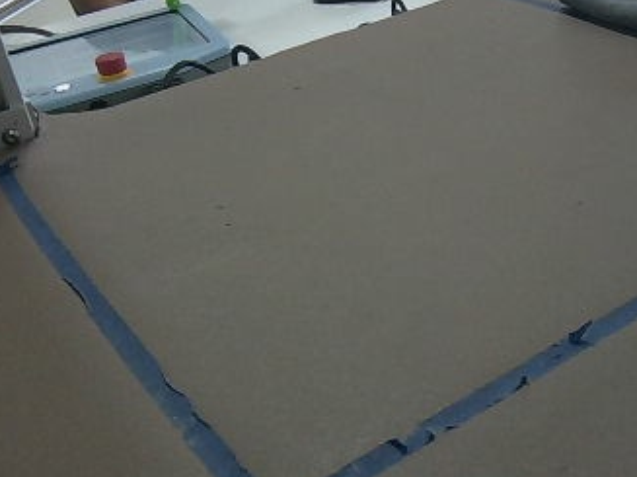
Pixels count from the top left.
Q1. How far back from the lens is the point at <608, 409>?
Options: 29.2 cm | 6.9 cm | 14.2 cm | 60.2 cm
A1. 29.2 cm

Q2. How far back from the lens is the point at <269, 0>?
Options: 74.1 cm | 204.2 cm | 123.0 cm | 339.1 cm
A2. 123.0 cm

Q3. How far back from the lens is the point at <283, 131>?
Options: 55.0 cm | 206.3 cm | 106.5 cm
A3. 55.0 cm

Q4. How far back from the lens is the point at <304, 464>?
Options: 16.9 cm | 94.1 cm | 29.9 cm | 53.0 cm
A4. 29.9 cm

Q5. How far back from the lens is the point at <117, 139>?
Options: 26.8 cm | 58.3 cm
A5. 58.3 cm

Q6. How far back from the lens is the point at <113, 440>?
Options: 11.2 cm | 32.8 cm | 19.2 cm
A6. 32.8 cm

